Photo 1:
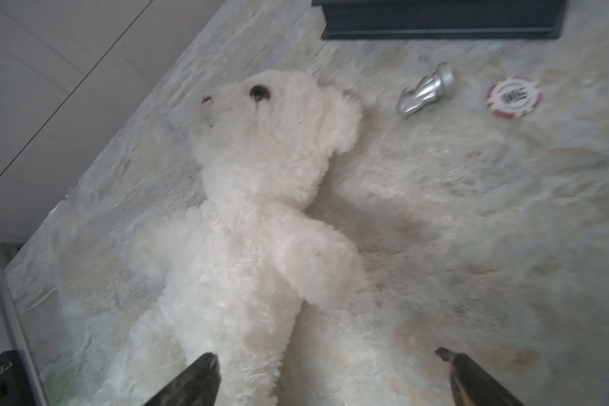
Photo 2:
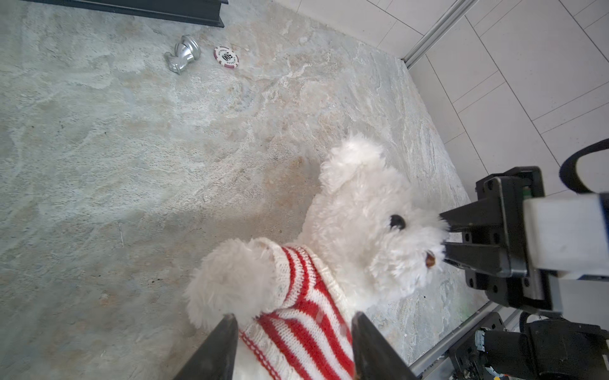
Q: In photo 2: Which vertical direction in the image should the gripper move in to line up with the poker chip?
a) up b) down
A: a
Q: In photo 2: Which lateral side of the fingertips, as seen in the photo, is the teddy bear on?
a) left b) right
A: b
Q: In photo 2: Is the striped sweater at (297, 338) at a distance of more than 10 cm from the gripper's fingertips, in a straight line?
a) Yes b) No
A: b
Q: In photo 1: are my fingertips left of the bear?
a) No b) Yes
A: a
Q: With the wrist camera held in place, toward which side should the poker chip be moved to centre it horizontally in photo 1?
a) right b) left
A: b
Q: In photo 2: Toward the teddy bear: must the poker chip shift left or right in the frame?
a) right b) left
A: a
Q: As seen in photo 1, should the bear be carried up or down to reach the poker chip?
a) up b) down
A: a
